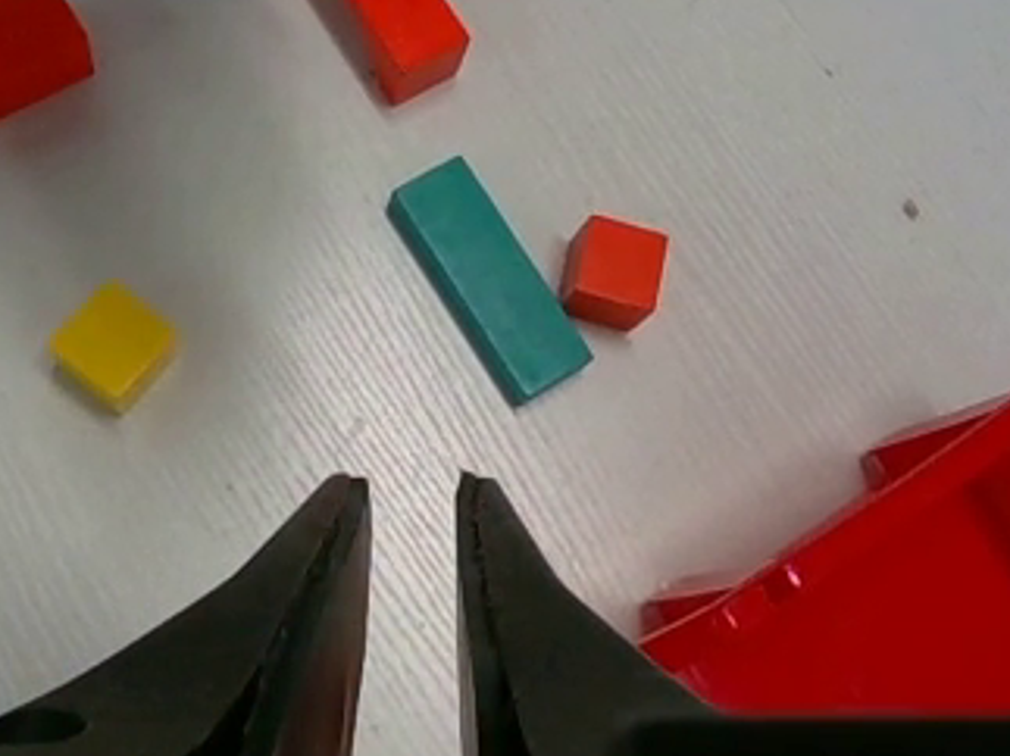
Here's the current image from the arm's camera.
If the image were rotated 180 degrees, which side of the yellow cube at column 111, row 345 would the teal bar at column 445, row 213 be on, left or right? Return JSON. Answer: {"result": "left"}
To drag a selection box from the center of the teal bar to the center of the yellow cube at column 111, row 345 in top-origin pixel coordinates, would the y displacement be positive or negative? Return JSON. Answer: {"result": "positive"}
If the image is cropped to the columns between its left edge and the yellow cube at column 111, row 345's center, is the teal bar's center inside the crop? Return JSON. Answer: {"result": "no"}
